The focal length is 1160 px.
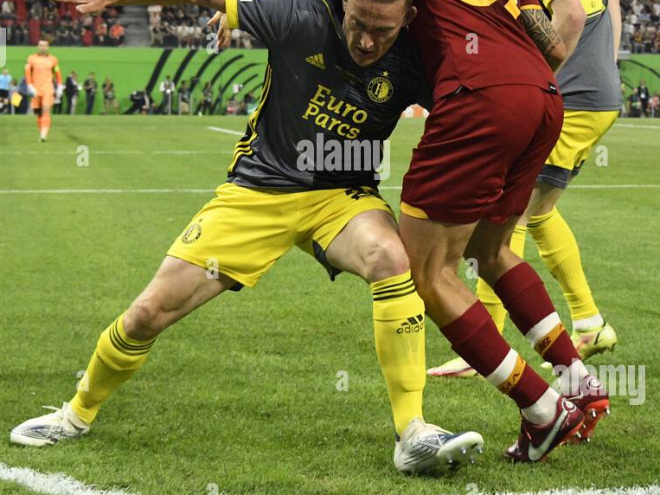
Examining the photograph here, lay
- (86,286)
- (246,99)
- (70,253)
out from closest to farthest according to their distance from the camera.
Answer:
(86,286)
(70,253)
(246,99)

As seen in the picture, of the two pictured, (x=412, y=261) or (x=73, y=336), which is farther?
(x=73, y=336)

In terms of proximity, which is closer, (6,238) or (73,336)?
(73,336)

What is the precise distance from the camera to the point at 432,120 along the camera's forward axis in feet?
12.6

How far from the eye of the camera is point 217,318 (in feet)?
21.6

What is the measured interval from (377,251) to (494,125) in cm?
60

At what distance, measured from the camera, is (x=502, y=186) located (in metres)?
3.96

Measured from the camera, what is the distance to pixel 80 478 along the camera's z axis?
3853 millimetres

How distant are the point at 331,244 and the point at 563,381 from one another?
1.08 m

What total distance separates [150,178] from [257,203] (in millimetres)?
11489

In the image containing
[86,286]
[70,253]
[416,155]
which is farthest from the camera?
[70,253]

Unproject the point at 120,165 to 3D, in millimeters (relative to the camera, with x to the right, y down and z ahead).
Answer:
(-3172, -1240, 17548)

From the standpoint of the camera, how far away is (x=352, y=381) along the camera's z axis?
17.1 feet

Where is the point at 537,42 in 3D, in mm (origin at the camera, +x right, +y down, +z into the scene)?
(765, -753, 4228)

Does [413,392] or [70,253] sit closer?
[413,392]

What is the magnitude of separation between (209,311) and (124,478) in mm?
2973

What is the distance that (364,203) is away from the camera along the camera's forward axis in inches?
166

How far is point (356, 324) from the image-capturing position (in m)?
6.47

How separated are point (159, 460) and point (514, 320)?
4.87 ft

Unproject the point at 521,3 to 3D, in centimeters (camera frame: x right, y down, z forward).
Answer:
(70, -90, 420)

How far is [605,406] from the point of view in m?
4.39

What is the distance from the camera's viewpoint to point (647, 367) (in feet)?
17.9

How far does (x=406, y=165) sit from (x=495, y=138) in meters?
14.0
